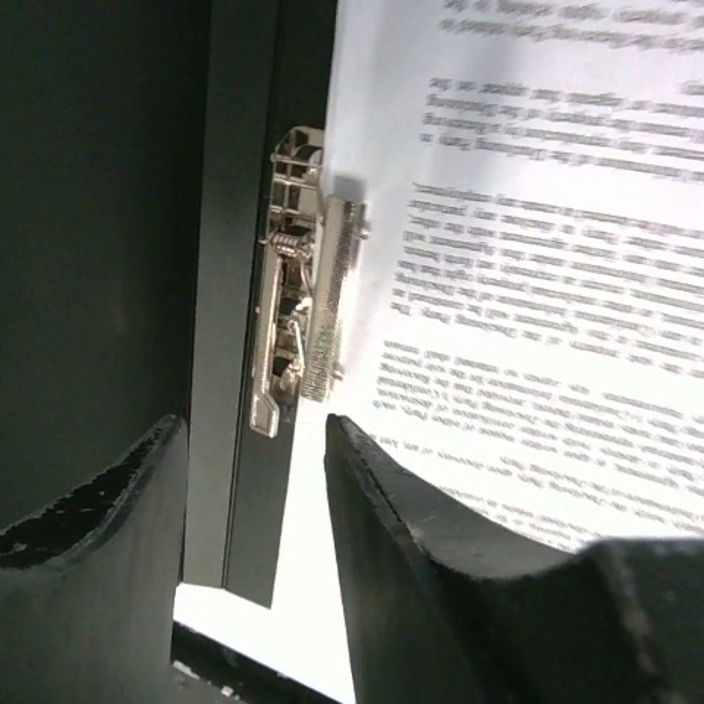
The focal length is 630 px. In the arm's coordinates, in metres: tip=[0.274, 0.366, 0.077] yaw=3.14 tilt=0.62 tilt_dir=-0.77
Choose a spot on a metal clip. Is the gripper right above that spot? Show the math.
Metal clip: at (307, 242)
Where the gripper would land: (343, 332)
Offset right in the image ≈ -0.012 m
Offset up in the image ≈ 0.027 m
Image right, in the arm's axes = (cos(yaw), sin(yaw)) = (cos(3.14), sin(3.14)) = (-1.000, 0.002)
Image up, in the arm's axes = (-sin(yaw), cos(yaw)) = (-0.002, -1.000)
Move = offset right × image right + offset up × image up = -0.012 × (-1.000, 0.002) + 0.027 × (-0.002, -1.000) = (0.012, -0.027) m
Goal = tip + move = (0.274, 0.366) + (0.012, -0.027) = (0.286, 0.339) m
Distance to move = √(0.012² + (-0.027)²) = 0.030 m
Lined up (within 0.02 m)? 0.030 ≥ 0.02, so no
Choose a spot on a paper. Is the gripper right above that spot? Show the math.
Paper: at (602, 154)
Where the gripper would land: (343, 332)
Offset right in the image ≈ 0.060 m
Offset up in the image ≈ 0.058 m
Image right, in the arm's axes = (cos(yaw), sin(yaw)) = (cos(3.14), sin(3.14)) = (-1.000, 0.002)
Image up, in the arm's axes = (-sin(yaw), cos(yaw)) = (-0.002, -1.000)
Move = offset right × image right + offset up × image up = 0.060 × (-1.000, 0.002) + 0.058 × (-0.002, -1.000) = (-0.060, -0.058) m
Goal = tip + move = (0.274, 0.366) + (-0.060, -0.058) = (0.214, 0.308) m
Distance to move = √((-0.060)² + (-0.058)²) = 0.083 m
Lined up (within 0.02 m)? 0.083 ≥ 0.02, so no
